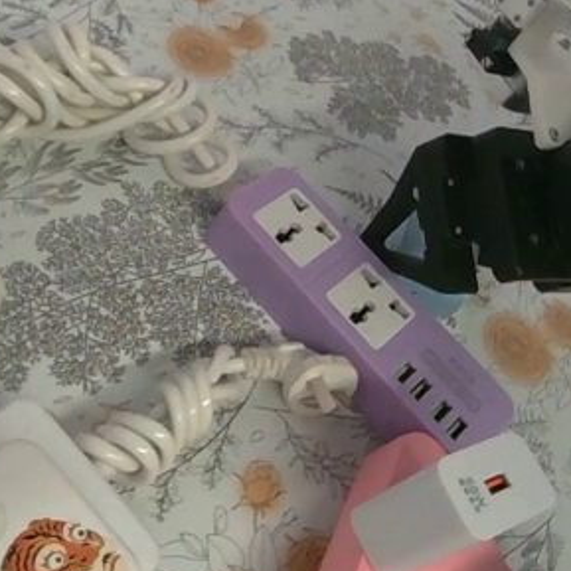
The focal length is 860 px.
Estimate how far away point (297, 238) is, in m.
0.401
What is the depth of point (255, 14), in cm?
54.0
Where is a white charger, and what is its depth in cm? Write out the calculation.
Pixel: (479, 492)
Endpoints: (362, 548), (539, 463)
Span in the image = √((539 − 362)² + (548 − 463)²) = 196 px
Physical span ≈ 6.9 cm
Depth = focal length × physical span ÷ span in the image = 860 × 6.9 ÷ 196 = 30.3 cm
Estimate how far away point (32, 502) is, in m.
0.235
